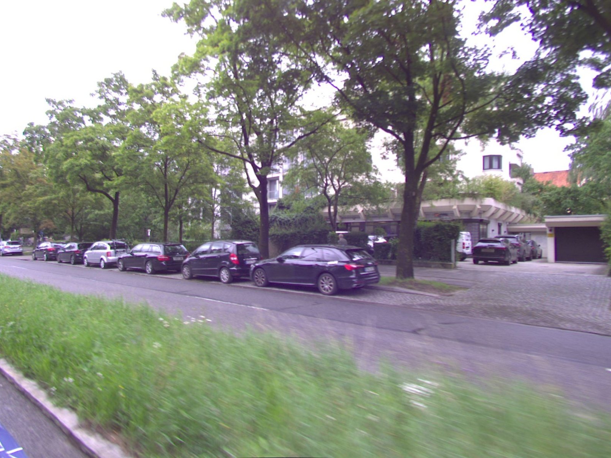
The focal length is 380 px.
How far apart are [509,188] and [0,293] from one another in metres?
32.8

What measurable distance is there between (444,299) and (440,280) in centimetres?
358

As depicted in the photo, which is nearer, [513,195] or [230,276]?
[230,276]

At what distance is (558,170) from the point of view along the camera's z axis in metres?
79.2

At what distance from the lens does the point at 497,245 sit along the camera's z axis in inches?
808

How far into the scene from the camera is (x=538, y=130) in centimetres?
1544

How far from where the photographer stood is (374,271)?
11420 millimetres

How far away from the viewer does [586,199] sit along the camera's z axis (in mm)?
40276

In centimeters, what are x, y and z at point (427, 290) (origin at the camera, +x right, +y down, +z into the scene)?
(376, 184, 1199)

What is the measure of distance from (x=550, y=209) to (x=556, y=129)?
113 feet

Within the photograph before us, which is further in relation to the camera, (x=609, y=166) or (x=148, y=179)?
(x=609, y=166)

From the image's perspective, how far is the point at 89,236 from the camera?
1951 inches

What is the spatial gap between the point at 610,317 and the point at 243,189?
2641 centimetres

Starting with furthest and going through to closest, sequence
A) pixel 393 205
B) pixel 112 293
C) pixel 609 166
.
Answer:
pixel 609 166, pixel 393 205, pixel 112 293

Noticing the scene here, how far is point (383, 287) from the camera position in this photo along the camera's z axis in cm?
1222

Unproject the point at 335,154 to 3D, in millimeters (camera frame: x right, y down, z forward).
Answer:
(1724, -4295, 22601)

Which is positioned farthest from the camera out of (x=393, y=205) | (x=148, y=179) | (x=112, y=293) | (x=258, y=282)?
(x=393, y=205)

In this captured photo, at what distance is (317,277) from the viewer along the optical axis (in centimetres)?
1155

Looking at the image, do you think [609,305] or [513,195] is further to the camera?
[513,195]

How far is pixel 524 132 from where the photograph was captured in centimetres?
1561

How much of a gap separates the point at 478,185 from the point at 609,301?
1820 cm

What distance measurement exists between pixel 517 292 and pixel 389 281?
12.3 ft

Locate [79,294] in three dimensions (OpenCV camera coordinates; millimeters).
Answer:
(-6389, 1788, 10448)
